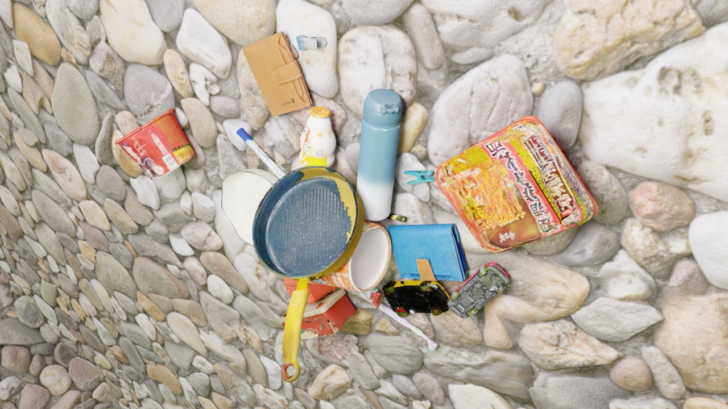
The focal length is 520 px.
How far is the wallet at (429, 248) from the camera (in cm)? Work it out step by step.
Opposite edges: (392, 252), (464, 252)
Physical size parallel to the image plane ~ 12.6 cm
Apparent size = 464 - 392 = 72 px
Distance from the camera = focal length * physical size / apparent size = 520 * 12.6 / 72 = 91.0 cm
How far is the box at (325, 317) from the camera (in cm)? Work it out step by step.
Opposite edges: (300, 336), (355, 307)
Physical size parallel to the image plane ~ 13.6 cm
Apparent size = sqrt((355 - 300)**2 + (336 - 307)**2) = 62 px
Distance from the camera = focal length * physical size / apparent size = 520 * 13.6 / 62 = 114.1 cm
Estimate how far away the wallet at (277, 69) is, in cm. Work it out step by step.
Opposite edges: (262, 39), (294, 111)
Physical size parallel to the image plane ~ 13.7 cm
Apparent size = sqrt((294 - 262)**2 + (111 - 39)**2) = 79 px
Distance from the camera = focal length * physical size / apparent size = 520 * 13.7 / 79 = 90.2 cm
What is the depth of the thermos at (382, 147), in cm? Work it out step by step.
Opposite edges: (386, 88), (370, 220)
Physical size parallel to the image plane ~ 21.7 cm
Apparent size = sqrt((386 - 370)**2 + (220 - 88)**2) = 133 px
Distance from the camera = focal length * physical size / apparent size = 520 * 21.7 / 133 = 84.8 cm
